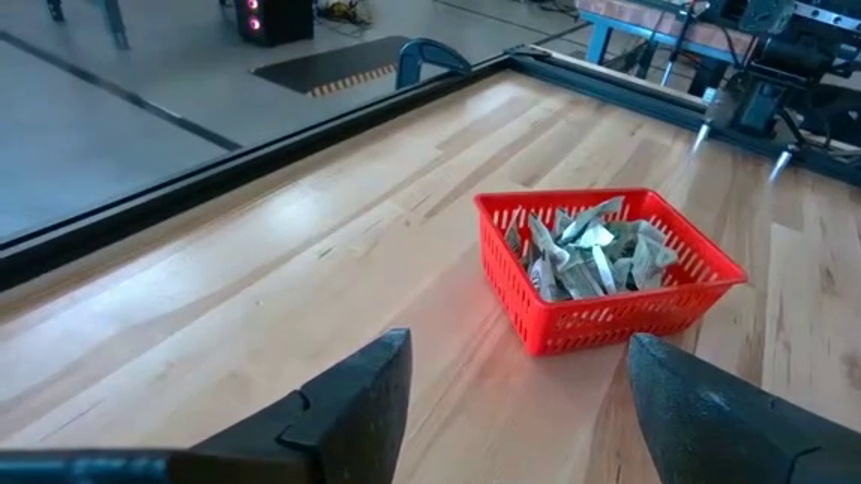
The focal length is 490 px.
From the jaws, how far left or right is the red basket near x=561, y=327, in m?
right 0.035 meters

Approach-axis distance from fingertips to the red basket, please. [m]
0.158 meters

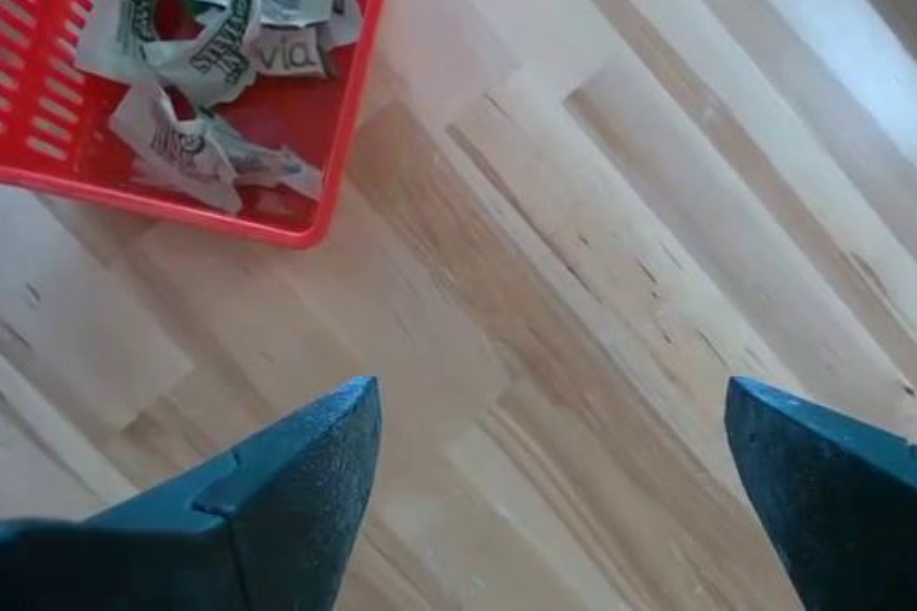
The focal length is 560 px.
From the jaws, how far left or right is the basket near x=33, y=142, in m?
left 0.167 meters

Approach-axis distance from fingertips to the basket, please. [m]
0.092 meters

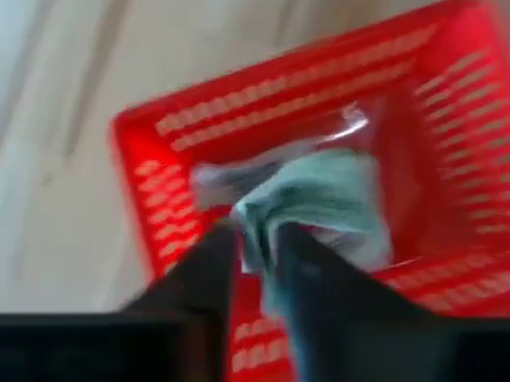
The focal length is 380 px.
From the jaws, how far left or right is the red basket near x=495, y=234, in m?
right 0.108 meters

Approach-axis distance from fingertips to the red basket, please. [m]
0.050 meters

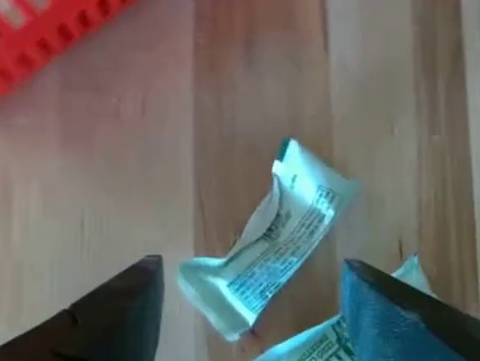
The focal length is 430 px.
From the jaws, how far left or right is the packet near x=231, y=284, in m?
left 0.007 meters

Approach-axis distance from fingertips to the packet near x=231, y=284, please. [m]
0.016 meters

